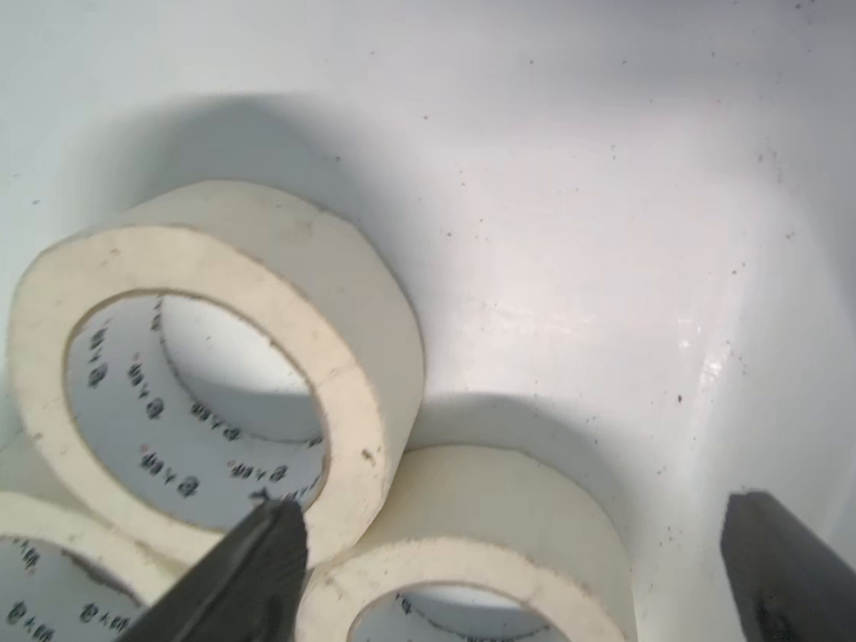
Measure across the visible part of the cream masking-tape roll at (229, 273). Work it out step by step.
Real size ≈ 11.7 cm
Edges: (10, 371), (421, 373)
Apparent size = sqrt((421 - 10)^2 + (373 - 371)^2) = 411 px
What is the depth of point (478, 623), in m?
0.21
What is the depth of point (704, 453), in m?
0.18
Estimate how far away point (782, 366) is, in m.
0.16
